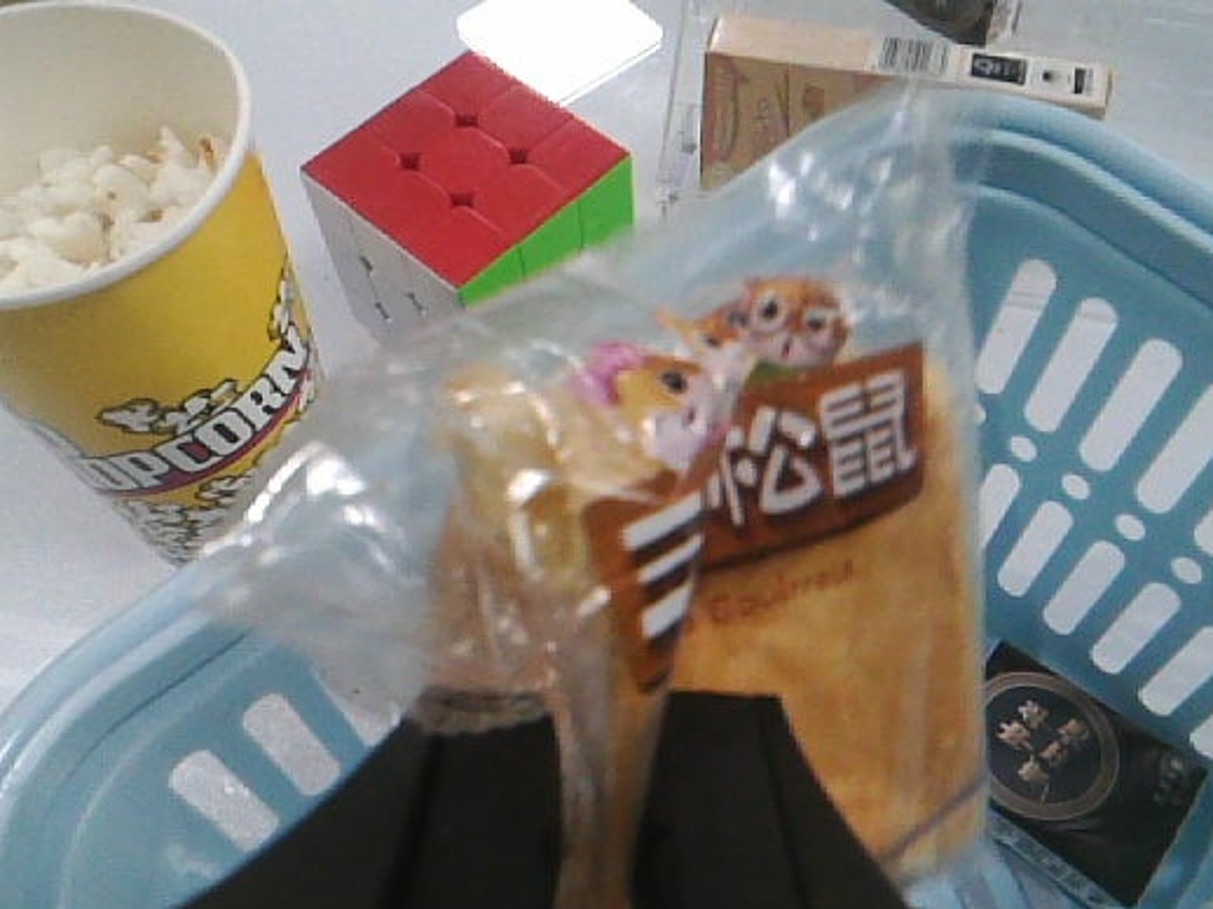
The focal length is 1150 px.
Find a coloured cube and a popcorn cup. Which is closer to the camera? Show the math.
Coloured cube: at (471, 186), depth ≈ 41.8 cm
Popcorn cup: at (165, 364), depth ≈ 33.1 cm
Compare the depths: 33.1 < 41.8
Closer: popcorn cup
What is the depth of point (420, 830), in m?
0.09
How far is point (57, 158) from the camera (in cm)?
37.0
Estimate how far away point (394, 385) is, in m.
0.12
